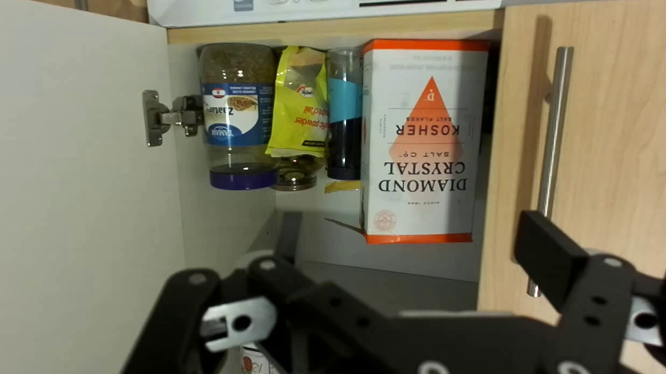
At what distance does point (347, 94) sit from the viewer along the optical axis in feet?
1.696

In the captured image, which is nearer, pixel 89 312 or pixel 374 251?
pixel 89 312

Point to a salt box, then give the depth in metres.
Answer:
(423, 139), 0.439 metres

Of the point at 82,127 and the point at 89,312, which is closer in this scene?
the point at 82,127

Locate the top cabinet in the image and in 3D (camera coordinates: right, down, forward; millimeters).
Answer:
(336, 27), at (3, -151, 376)

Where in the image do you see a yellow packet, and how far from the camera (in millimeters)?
[301, 107], 510 millimeters

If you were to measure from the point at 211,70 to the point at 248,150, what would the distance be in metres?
0.103

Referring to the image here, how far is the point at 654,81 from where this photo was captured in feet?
1.007

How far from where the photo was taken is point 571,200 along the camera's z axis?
0.336 metres

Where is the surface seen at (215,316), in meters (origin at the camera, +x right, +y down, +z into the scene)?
(-0.031, 0.034, 0.105)

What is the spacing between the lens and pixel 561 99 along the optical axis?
301 millimetres

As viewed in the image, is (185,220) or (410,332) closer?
(410,332)

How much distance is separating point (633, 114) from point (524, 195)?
0.336 feet

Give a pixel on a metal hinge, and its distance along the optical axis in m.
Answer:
(171,117), 0.465 m

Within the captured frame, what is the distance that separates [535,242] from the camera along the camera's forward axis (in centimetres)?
14.5

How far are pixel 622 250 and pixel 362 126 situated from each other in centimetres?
30.2

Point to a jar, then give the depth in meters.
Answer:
[238,117], 0.482 meters

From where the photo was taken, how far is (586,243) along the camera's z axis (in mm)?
338

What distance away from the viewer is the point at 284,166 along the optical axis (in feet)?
2.020

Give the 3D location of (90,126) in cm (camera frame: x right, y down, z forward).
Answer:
(-24.3, -6.1, 40.2)

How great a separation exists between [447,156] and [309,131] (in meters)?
0.187

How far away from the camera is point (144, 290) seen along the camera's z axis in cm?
50.0
